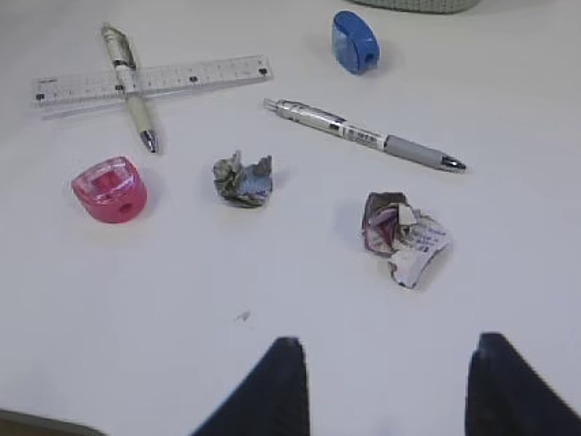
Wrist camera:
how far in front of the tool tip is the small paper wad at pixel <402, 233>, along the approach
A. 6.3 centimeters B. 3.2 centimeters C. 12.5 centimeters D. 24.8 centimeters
D.

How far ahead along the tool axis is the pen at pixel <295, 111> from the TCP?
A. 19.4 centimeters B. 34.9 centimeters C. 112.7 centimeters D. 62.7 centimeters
B.

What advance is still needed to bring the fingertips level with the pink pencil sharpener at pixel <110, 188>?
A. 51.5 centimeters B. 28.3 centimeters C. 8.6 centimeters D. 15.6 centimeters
B.

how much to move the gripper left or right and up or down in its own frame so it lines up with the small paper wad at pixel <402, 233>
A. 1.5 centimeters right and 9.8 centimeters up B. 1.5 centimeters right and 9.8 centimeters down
B.

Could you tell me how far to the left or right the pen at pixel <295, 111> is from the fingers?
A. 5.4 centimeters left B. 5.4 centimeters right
A.

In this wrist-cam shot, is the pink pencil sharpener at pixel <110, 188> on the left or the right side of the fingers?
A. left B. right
A.

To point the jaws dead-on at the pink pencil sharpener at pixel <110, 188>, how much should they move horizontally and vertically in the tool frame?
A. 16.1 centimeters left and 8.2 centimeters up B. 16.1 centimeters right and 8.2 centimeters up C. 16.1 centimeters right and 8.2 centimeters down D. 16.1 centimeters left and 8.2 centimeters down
D.

